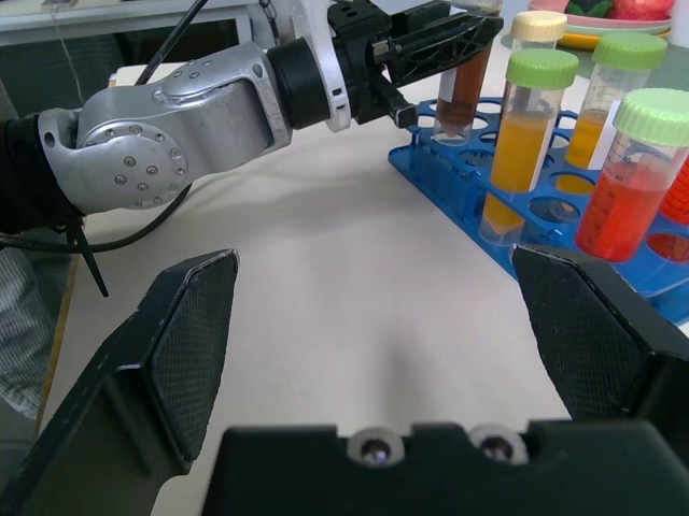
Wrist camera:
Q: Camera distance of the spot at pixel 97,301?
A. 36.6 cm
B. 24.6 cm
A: B
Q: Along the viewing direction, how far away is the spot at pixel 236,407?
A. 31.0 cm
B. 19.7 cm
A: B
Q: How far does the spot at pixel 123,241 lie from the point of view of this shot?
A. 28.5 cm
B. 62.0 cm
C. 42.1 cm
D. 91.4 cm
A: A
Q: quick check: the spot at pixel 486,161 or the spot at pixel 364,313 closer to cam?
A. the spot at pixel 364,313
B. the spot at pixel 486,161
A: A
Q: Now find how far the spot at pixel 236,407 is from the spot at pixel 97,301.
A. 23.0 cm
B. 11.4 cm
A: B
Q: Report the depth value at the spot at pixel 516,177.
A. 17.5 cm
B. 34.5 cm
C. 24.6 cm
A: C
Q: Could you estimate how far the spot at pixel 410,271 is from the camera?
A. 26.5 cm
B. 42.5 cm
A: A
